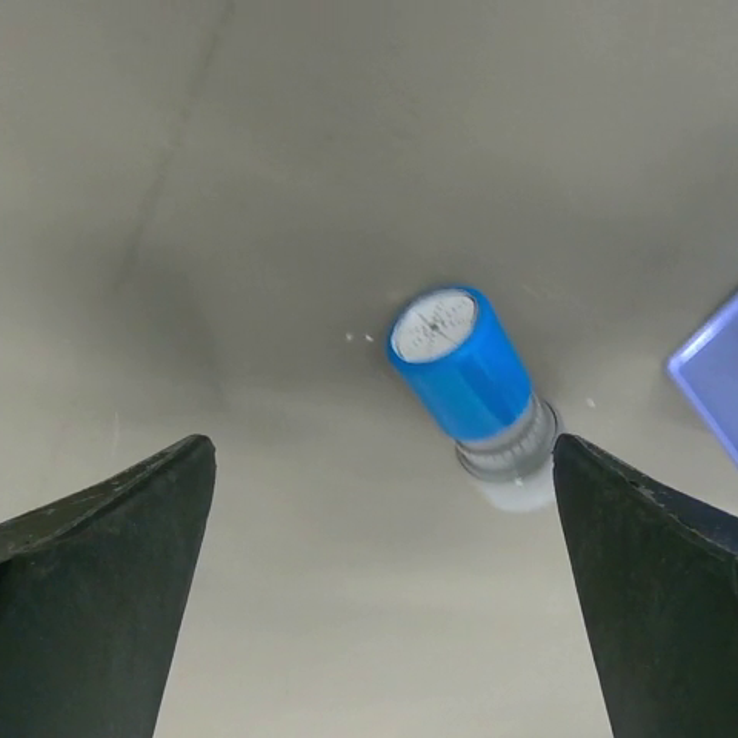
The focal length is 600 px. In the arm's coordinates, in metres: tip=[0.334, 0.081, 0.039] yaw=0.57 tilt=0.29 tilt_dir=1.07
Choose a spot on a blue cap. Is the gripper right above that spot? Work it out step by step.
Blue cap: pixel (474, 388)
Spot straight below the gripper: (358, 382)
Gap right in the image ≈ 0.022 m
Gap up in the image ≈ 0.018 m
Image right, in the arm's axes = (cos(yaw), sin(yaw)) = (cos(0.57), sin(0.57)) = (0.842, 0.540)
Image up, in the arm's axes = (-sin(yaw), cos(yaw)) = (-0.540, 0.842)
Move = gap right * image right + gap up * image up = 0.022 * (0.842, 0.540) + 0.018 * (-0.540, 0.842) = (0.009, 0.027) m
New position = tip + move = (0.334, 0.081) + (0.009, 0.027) = (0.343, 0.108) m
Length of the move = sqrt(0.009^2 + 0.027^2) = 0.028 m
Lined up (within 0.02 m)? 0.028 >= 0.02, so no
